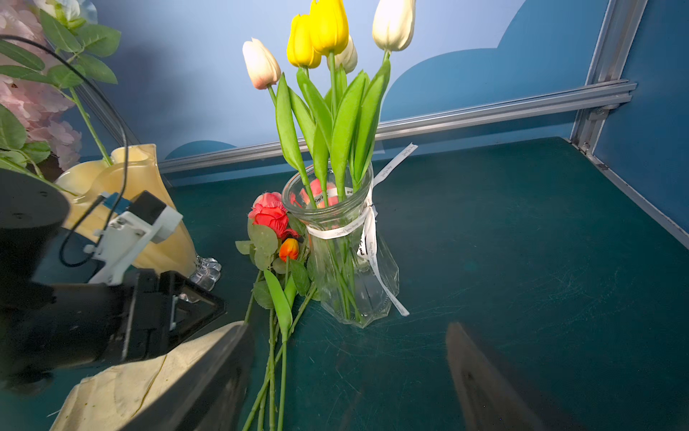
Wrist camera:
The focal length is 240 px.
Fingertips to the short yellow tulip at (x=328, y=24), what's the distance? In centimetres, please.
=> 22.5 centimetres
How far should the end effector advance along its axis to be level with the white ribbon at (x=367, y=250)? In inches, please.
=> 5.6 inches
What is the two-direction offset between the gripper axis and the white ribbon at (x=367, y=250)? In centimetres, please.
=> 2.2 centimetres to the right; 6.4 centimetres down
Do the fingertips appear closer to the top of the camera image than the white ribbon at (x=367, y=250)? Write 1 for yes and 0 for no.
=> 0
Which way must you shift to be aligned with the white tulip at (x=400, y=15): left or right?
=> right
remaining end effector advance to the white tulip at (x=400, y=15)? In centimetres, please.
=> 17.0 centimetres
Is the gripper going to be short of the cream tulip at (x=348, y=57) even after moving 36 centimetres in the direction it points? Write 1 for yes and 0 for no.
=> 0
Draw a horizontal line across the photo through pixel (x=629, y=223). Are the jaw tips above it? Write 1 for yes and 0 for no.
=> 0
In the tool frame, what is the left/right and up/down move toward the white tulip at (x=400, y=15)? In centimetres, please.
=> 4.2 centimetres to the right; 12.7 centimetres up
